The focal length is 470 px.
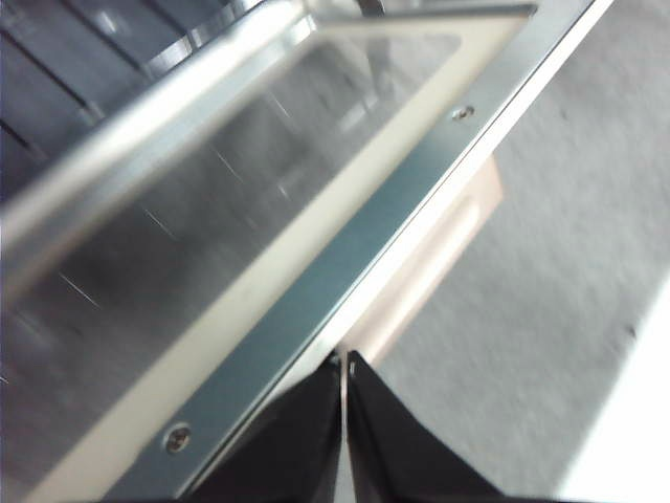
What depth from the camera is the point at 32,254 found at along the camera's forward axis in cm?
25.1

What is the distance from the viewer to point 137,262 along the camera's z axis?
0.260 m

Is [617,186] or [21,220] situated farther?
[617,186]

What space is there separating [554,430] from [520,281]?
0.090m

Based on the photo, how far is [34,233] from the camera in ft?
0.826

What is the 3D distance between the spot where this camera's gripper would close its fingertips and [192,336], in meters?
0.049

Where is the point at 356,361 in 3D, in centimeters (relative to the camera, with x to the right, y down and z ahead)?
(0.3, 2.5, 11.1)

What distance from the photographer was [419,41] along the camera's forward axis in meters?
0.206

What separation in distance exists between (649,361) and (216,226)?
28.6 cm

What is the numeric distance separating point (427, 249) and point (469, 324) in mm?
158

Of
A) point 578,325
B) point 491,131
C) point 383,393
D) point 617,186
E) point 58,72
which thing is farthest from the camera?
point 617,186

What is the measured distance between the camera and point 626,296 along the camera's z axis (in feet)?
1.045

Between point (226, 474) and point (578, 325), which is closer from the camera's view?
point (226, 474)

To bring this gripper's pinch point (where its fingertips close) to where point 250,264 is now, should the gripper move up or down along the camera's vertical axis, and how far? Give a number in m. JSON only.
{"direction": "up", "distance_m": 0.026}

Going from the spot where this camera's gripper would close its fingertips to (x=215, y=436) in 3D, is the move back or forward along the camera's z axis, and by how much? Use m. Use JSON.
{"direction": "back", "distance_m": 0.021}

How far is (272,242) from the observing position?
152mm

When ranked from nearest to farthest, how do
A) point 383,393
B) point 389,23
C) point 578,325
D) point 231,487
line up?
point 231,487, point 383,393, point 389,23, point 578,325

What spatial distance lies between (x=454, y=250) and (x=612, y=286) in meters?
0.221

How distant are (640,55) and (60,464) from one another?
1.505 feet

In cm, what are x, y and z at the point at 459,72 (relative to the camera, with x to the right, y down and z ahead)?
(4.1, -6.4, 17.0)

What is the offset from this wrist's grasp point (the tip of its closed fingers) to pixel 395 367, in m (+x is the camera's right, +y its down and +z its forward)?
(0.029, 0.035, 0.145)

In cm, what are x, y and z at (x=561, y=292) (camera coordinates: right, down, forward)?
(14.1, 2.6, 30.7)

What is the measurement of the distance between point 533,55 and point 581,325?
0.220m

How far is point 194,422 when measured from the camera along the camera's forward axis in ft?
0.353

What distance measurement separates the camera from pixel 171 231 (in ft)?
0.878

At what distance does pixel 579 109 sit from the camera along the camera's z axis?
0.351m

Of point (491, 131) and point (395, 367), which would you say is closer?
point (491, 131)
